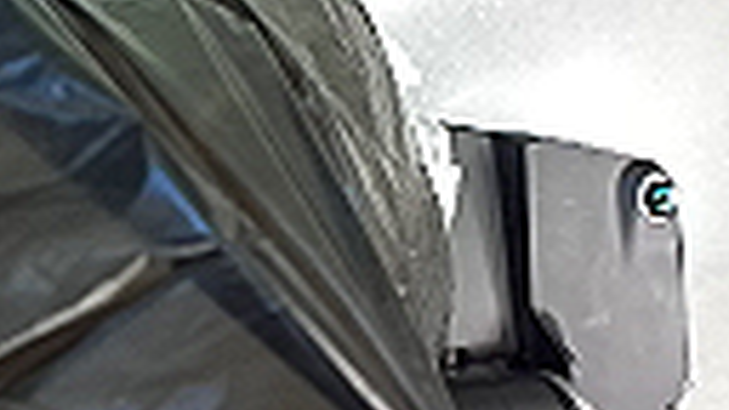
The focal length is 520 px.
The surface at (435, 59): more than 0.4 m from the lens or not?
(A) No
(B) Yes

B

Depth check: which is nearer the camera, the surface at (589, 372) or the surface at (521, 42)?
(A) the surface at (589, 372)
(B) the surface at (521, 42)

A

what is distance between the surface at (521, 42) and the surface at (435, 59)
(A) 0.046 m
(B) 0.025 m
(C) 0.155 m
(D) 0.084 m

C

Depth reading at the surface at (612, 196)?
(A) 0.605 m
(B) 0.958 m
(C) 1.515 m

A

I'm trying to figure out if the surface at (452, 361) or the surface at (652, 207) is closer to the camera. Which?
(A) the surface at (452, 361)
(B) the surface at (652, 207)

A

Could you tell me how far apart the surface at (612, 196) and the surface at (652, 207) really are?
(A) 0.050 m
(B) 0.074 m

A

